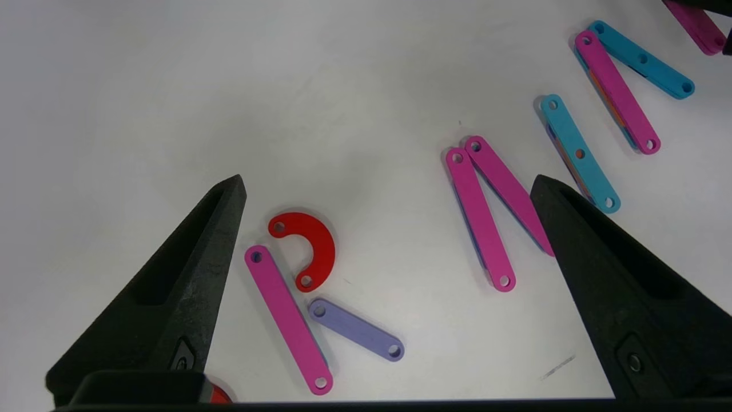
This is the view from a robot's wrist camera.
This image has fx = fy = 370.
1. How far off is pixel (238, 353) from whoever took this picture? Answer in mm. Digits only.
302
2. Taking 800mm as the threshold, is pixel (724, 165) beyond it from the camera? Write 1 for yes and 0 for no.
0
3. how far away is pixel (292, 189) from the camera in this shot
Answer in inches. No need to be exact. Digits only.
12
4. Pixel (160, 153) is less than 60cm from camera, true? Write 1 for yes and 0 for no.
1
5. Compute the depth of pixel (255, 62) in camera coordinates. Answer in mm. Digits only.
324
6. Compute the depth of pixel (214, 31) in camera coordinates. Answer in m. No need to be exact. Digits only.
0.32
